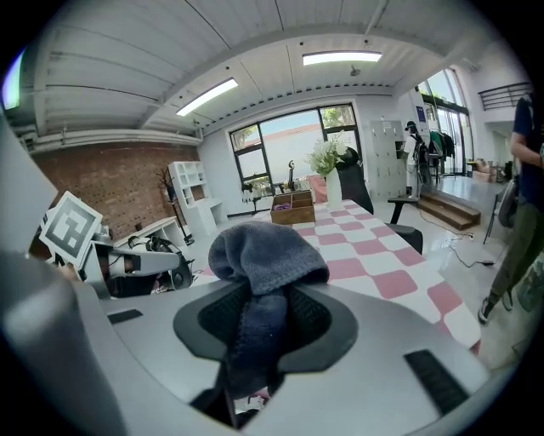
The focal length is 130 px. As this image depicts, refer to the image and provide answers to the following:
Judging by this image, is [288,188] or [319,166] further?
[288,188]

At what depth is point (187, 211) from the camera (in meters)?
2.82

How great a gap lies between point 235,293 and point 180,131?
13.921 feet

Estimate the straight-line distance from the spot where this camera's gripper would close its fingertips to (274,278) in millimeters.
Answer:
23

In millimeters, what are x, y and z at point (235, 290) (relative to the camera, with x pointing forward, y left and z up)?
(78, 24, -51)

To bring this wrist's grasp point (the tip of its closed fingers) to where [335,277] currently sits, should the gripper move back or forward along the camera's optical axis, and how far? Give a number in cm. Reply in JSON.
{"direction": "forward", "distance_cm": 13.7}

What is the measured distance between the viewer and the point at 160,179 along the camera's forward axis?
2375 millimetres

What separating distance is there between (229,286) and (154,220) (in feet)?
10.62

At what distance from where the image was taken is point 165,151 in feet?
8.13

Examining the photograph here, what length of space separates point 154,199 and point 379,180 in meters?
5.04

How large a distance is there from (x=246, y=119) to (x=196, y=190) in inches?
93.06

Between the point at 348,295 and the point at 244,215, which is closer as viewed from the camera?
the point at 348,295

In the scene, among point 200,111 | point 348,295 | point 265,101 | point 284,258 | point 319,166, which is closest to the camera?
point 348,295

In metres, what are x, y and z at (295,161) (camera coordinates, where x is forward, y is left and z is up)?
(3.243, -0.672, 1.420)

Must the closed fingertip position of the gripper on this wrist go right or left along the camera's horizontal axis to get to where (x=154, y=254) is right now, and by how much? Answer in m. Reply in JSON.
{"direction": "left", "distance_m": 0.151}

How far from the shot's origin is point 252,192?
146.62 inches

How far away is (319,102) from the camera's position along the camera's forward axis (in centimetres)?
245.8

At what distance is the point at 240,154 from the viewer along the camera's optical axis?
3.56 m

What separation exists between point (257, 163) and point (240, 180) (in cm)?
72.7

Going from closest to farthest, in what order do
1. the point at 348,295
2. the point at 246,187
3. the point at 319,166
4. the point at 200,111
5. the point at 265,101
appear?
the point at 348,295
the point at 319,166
the point at 200,111
the point at 265,101
the point at 246,187

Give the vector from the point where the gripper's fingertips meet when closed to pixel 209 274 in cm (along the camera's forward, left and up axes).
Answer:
(23.2, 17.1, -12.3)

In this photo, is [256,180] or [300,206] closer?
[300,206]

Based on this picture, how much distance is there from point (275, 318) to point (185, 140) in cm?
401.9

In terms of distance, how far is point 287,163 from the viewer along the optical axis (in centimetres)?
330.9

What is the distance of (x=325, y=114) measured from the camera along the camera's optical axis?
2688mm

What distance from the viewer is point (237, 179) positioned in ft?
11.71

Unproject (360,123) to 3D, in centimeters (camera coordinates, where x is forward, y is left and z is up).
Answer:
(233.5, -219.5, 221.8)
